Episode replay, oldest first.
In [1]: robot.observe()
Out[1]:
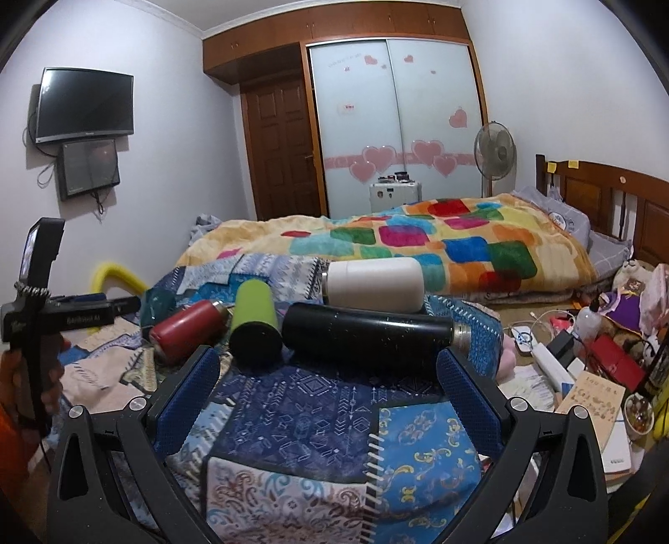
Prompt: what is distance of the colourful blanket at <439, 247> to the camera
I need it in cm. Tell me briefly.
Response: 73.6 cm from the camera.

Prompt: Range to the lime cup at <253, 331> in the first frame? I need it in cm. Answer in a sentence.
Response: It's 28.0 cm away.

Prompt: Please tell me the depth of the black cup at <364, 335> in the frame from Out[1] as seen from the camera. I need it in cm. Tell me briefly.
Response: 25.4 cm.

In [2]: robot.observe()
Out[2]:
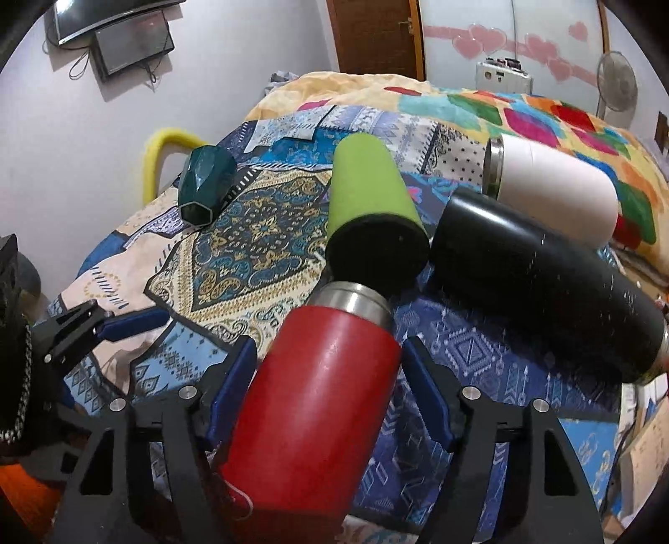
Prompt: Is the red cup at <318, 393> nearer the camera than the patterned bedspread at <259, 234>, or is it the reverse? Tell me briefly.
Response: Should be the red cup.

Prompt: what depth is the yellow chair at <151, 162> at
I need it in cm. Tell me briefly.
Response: Maybe 93.5 cm.

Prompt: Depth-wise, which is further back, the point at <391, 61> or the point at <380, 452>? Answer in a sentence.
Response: The point at <391, 61> sits farther back.

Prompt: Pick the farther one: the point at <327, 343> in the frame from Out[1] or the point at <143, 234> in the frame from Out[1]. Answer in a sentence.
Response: It would be the point at <143, 234> in the frame from Out[1].

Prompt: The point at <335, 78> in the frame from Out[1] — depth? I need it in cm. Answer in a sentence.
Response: The camera is 174.1 cm from the point at <335, 78> in the frame from Out[1].

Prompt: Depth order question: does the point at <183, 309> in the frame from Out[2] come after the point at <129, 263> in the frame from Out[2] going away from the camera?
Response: nope

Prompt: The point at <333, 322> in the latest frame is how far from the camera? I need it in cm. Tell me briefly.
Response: About 9.7 cm from the camera.

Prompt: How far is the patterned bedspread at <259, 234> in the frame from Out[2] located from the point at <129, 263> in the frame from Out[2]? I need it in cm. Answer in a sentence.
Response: They're about 19.5 cm apart.

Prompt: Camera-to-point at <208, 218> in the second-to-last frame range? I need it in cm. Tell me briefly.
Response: Estimated at 184.6 cm.

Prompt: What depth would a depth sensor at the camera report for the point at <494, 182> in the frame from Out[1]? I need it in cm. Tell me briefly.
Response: About 179.0 cm from the camera.

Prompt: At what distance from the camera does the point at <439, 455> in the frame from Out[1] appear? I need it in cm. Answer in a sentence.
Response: Its depth is about 15.9 cm.

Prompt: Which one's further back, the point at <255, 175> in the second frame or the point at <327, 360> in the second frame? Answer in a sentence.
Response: The point at <255, 175> in the second frame is farther.

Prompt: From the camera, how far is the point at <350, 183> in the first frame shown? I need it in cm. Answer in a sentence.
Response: It's roughly 211.0 cm from the lens.

